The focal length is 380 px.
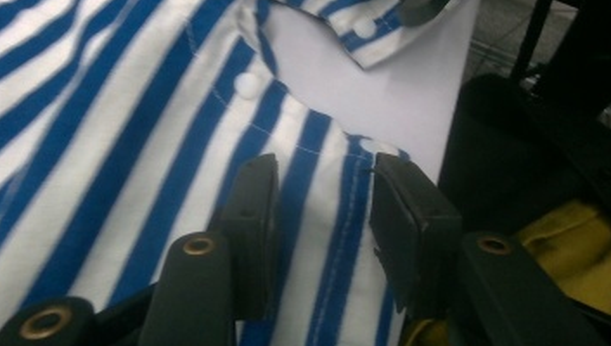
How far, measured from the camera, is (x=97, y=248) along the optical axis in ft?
0.344

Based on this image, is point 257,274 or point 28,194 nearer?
point 257,274

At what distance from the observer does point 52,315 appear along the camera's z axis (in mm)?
55

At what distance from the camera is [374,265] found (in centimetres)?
11.1

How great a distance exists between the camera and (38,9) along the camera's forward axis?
136 mm

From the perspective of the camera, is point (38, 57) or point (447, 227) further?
point (38, 57)

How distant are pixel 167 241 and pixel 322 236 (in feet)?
0.153

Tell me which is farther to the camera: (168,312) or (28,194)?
(28,194)

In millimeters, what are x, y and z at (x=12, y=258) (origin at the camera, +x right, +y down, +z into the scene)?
(-80, 23, 99)

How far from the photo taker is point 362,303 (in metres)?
0.113

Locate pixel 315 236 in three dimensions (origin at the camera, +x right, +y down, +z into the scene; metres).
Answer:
(0.003, 0.020, 0.118)

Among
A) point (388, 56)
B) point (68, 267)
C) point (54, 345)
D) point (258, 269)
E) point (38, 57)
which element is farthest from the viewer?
point (388, 56)

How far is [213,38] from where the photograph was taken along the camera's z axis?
13.2cm

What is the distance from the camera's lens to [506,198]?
23.8 cm

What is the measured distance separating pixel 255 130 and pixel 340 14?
6.9 centimetres

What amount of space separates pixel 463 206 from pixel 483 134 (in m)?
0.066

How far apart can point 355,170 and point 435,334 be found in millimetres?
107

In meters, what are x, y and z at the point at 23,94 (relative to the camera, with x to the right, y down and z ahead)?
(-0.092, -0.026, 0.117)

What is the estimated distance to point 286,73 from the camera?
14.9cm

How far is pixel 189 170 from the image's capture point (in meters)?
0.120

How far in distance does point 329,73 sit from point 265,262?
10.1 centimetres

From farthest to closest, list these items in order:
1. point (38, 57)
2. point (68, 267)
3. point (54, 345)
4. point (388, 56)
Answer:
point (388, 56) > point (38, 57) > point (68, 267) > point (54, 345)

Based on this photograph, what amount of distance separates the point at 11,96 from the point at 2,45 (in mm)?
23
